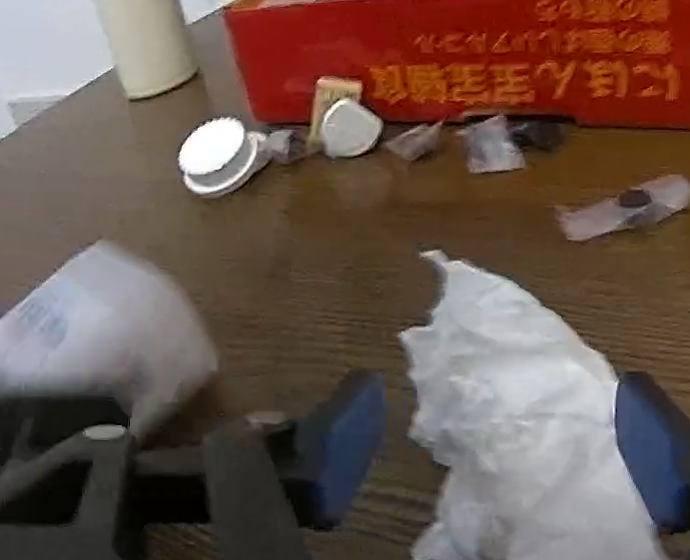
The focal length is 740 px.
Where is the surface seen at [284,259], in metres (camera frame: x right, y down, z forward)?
(-0.025, -0.008, 0.304)

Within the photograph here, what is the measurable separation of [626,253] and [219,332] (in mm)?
151

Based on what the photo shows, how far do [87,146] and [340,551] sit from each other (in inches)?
15.22

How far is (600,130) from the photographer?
12.84 inches

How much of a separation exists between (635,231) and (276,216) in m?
0.16

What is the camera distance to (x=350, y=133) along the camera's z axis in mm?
357

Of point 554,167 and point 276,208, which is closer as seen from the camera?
point 554,167

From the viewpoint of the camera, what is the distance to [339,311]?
265 mm

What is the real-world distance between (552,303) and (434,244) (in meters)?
0.06

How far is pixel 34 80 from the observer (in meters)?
1.26

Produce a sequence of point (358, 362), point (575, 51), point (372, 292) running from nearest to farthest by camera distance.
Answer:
point (358, 362) → point (372, 292) → point (575, 51)

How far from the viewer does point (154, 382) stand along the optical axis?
0.22 metres

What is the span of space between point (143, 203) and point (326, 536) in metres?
0.25

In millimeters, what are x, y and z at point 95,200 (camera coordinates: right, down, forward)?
(-144, -42, 408)

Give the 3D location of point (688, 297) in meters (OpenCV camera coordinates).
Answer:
(0.110, 0.007, 0.221)

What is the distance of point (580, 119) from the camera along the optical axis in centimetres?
32.8

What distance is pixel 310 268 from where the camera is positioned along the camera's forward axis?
29.3 cm

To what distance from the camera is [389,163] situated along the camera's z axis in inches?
13.75

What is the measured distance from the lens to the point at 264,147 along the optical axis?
37.2 cm

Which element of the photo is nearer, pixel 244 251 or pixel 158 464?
pixel 158 464

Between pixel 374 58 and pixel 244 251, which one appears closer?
pixel 244 251

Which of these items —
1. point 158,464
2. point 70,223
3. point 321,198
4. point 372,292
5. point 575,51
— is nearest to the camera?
point 158,464

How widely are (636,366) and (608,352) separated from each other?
0.01 m
